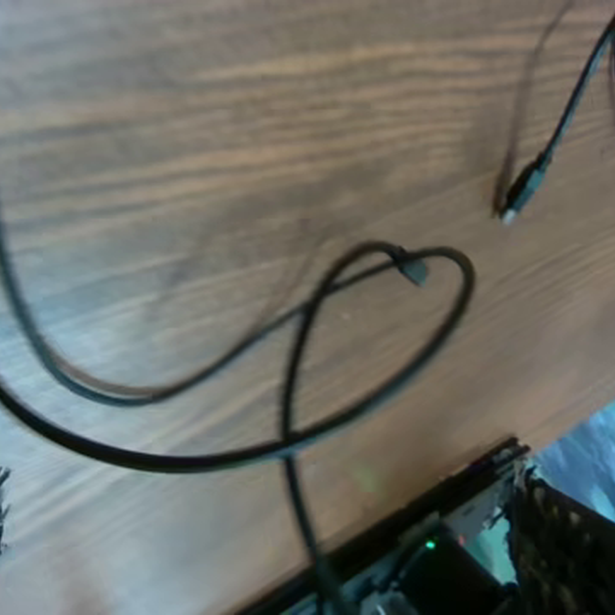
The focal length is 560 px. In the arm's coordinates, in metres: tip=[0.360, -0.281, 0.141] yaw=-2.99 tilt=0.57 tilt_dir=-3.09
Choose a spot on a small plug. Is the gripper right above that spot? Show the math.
Small plug: at (528, 180)
Spot straight below the gripper: (43, 231)
Gap right in the image ≈ 0.266 m
Gap up in the image ≈ -0.013 m, after correcting for the viewing angle (in raw pixels, the point is above the landing spot)
Image right, in the arm's axes = (cos(yaw), sin(yaw)) = (cos(-2.99), sin(-2.99)) = (-0.989, -0.151)
Image up, in the arm's axes = (-sin(yaw), cos(yaw)) = (0.151, -0.989)
Move = gap right × image right + gap up × image up = 0.266 × (-0.989, -0.151) + (-0.013) × (0.151, -0.989) = (-0.265, -0.027) m
Goal = tip + move = (0.360, -0.281) + (-0.265, -0.027) = (0.095, -0.308) m
Length of the move = √((-0.265)² + (-0.027)²) = 0.266 m
Lined up (within 0.02 m)? 0.266 ≥ 0.02, so no
